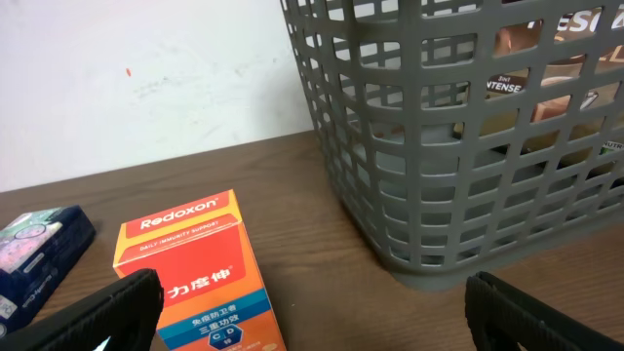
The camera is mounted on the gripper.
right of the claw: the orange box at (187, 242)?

No

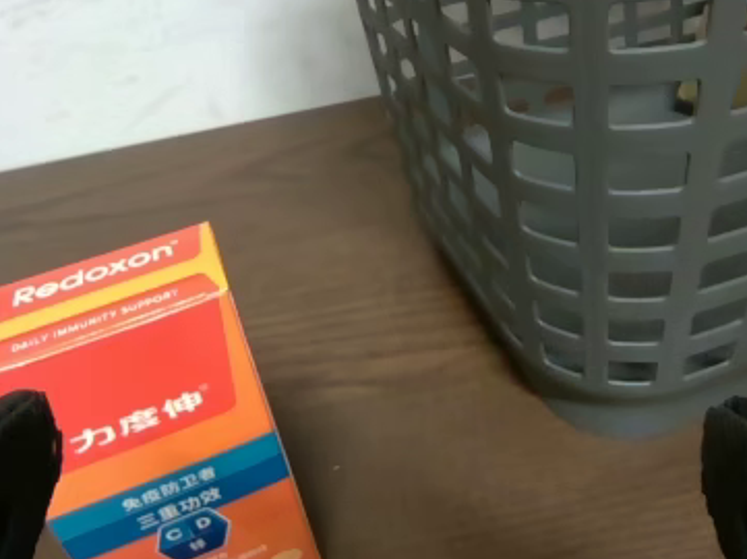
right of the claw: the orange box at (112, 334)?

No

